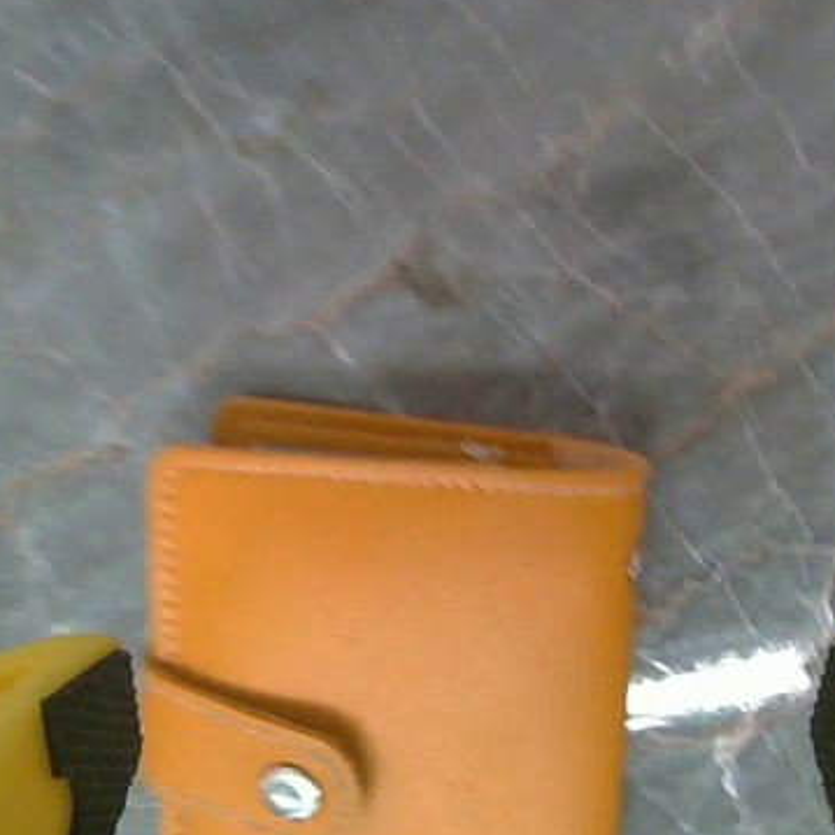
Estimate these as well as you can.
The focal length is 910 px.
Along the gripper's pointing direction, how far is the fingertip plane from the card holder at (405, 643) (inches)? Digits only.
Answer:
1.4
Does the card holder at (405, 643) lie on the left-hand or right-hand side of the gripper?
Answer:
left
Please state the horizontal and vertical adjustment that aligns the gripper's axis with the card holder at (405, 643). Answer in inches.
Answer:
left by 0.4, down by 1.3
